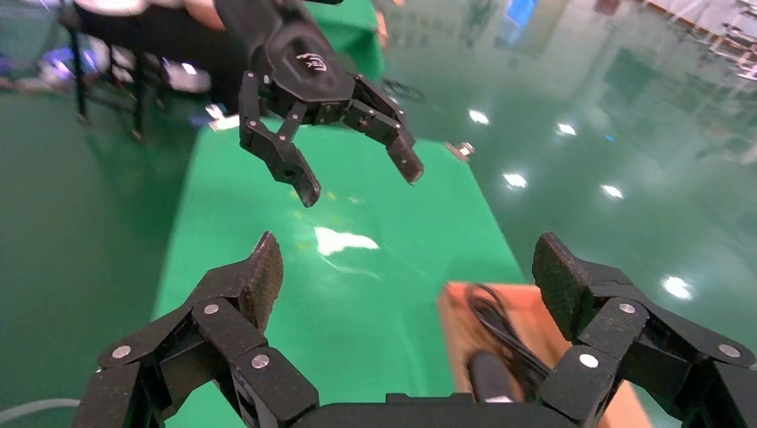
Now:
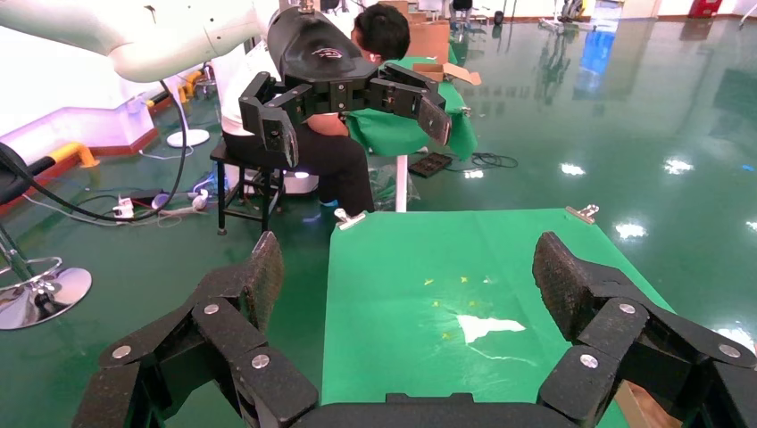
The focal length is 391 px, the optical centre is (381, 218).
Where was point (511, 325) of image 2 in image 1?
[366, 242]
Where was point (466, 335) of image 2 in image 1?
[319, 245]
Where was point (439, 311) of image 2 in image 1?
[298, 222]
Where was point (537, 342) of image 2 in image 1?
[386, 260]
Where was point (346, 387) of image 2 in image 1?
[186, 286]
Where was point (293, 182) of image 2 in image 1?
[181, 76]
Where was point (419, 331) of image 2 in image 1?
hidden
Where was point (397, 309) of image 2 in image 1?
[257, 217]
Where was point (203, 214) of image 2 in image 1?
[58, 93]
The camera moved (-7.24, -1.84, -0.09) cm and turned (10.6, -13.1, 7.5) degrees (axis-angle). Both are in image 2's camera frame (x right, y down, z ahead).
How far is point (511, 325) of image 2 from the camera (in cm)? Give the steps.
Match in image 1: (366, 242)
Lens distortion: small
Corrected for the turn = (366, 242) rotated by (-10.6, 13.1, -7.5) degrees = (466, 313)
Disparity in x = 466 - 511 = -45 px
Pixels from centre = 466 - 381 = 85 px
Depth = (focal length × move right - pixels from centre × move ahead) / disparity = (391 × (-7.24) - 85 × (-0.09)) / (-45) = (-2830.84 - (-7.65)) / (-45) = -2823.19 / (-45) = 62.7 cm
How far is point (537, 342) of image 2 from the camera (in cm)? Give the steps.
Match in image 1: (386, 260)
Lens distortion: small
Corrected for the turn = (386, 260) rotated by (-10.6, 13.1, -7.5) degrees = (490, 331)
Disparity in x = 490 - 537 = -47 px
Pixels from centre = 490 - 381 = 109 px
Depth = (focal length × move right - pixels from centre × move ahead) / disparity = (391 × (-7.24) - 109 × (-0.09)) / (-47) = (-2830.84 - (-9.81)) / (-47) = -2821.03 / (-47) = 60.0 cm
